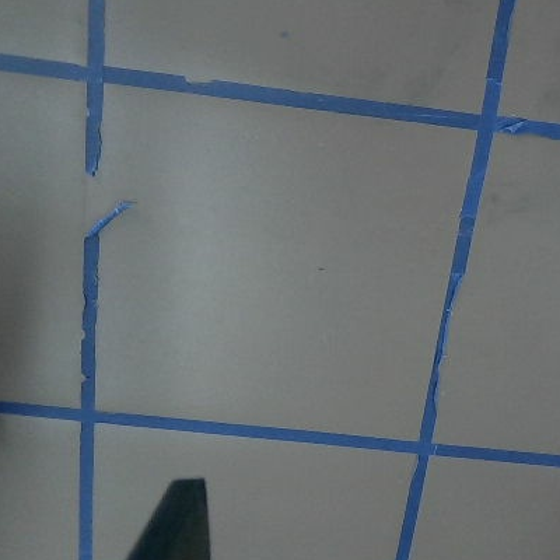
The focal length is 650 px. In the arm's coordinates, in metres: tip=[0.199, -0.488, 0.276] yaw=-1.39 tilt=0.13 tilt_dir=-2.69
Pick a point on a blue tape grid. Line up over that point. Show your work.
Blue tape grid: pixel (95, 72)
Spot straight below the gripper: (358, 248)
Error right in the picture ~ -0.157 m
Error up in the picture ~ 0.116 m
Picture right, in the arm's axes = (cos(yaw), sin(yaw)) = (cos(-1.39), sin(-1.39)) = (0.180, -0.984)
Picture up, in the arm's axes = (-sin(yaw), cos(yaw)) = (0.984, 0.180)
Move = error right * picture right + error up * picture up = -0.157 * (0.180, -0.984) + 0.116 * (0.984, 0.180) = (0.086, 0.175) m
New position = tip + move = (0.199, -0.488) + (0.086, 0.175) = (0.285, -0.313) m
Length of the move = sqrt(0.086**2 + 0.175**2) = 0.195 m
Lined up before moving (within 0.02 m)? 0.195 >= 0.02, so no
